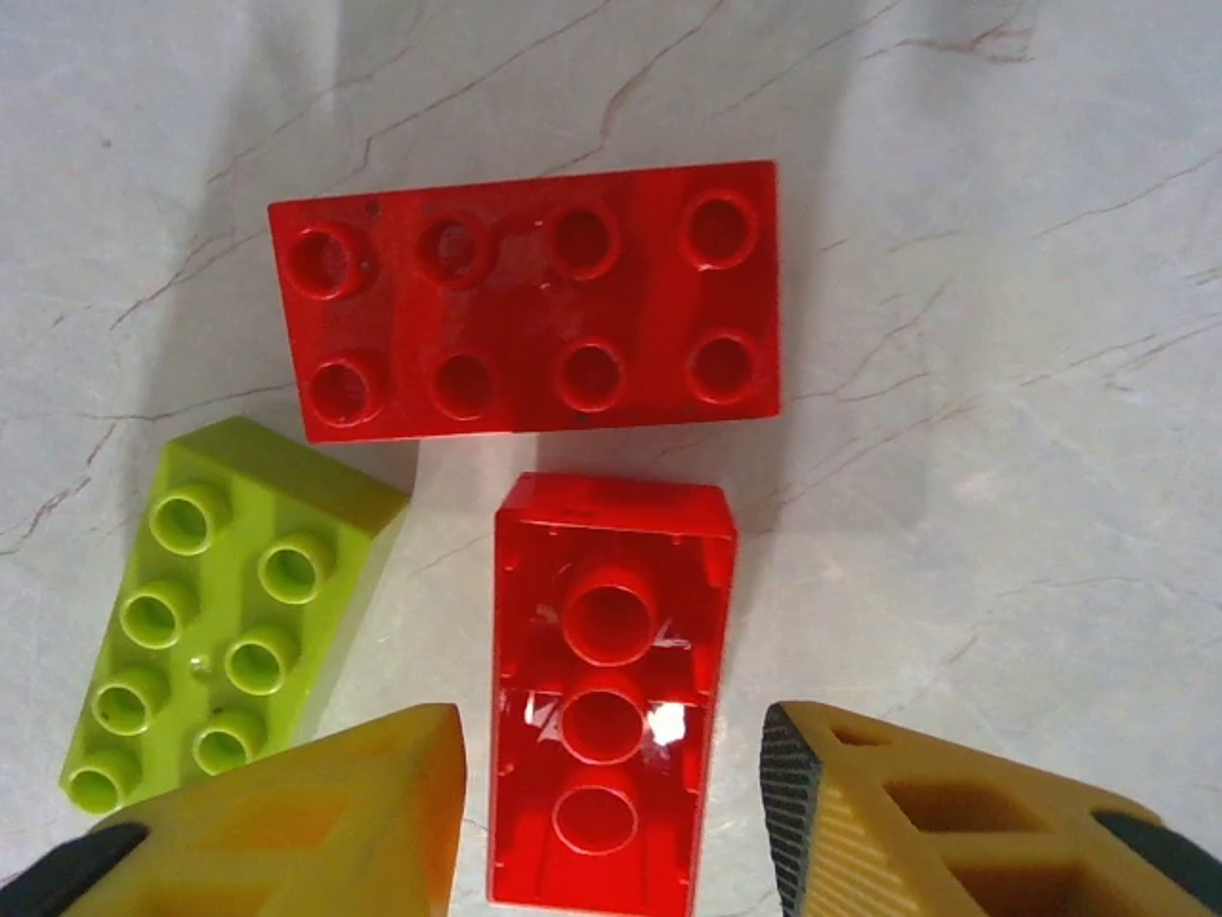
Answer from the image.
Please report the distance between the lens and the lime green lego at 220,612. (in mm) Reply in plain English. Answer: I'd say 108 mm.
How wide does the hand have to open to take the studs-up red lego at 526,295, in mm? Reply in plain English. Answer: 30 mm wide.
what is distance of the upside-down red lego at 608,698 to the camera
(in mm) Reply in plain English. Answer: Its depth is about 107 mm.
